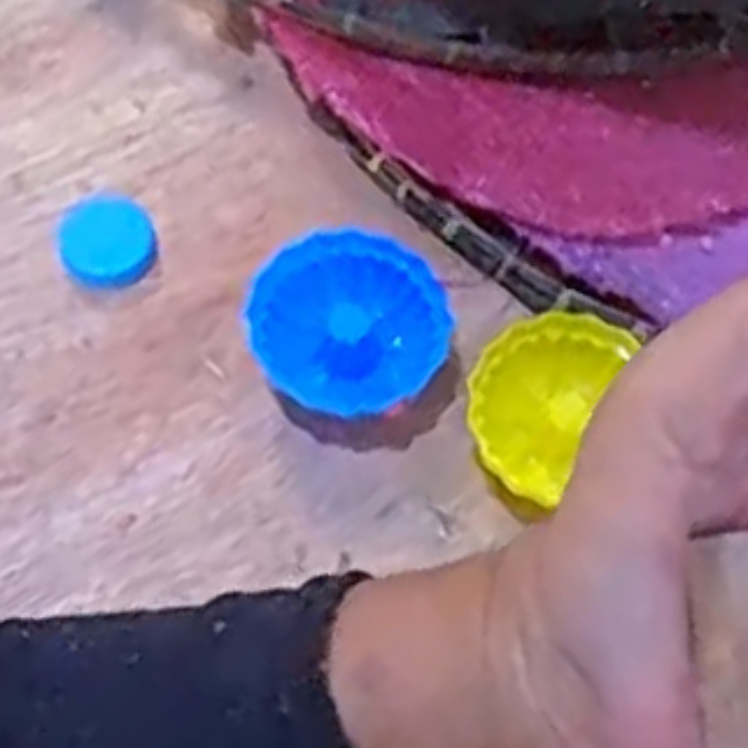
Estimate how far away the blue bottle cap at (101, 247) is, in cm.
46.4
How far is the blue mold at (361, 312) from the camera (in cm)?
44.0
